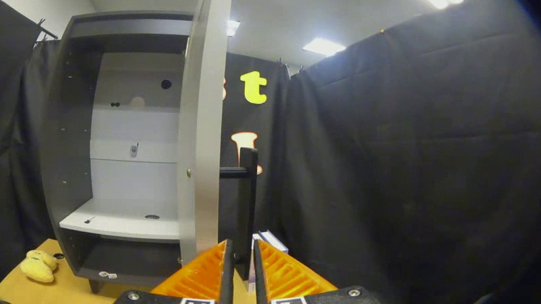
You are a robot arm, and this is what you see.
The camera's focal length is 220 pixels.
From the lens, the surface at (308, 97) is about 5 feet away.
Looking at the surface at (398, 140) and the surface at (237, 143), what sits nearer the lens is the surface at (398, 140).
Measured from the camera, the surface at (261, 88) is 5 feet away.
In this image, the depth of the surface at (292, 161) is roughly 5 feet.
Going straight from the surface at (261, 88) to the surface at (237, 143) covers 2 feet.
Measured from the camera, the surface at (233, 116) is 5 feet away.
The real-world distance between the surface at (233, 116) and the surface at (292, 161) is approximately 2 feet.
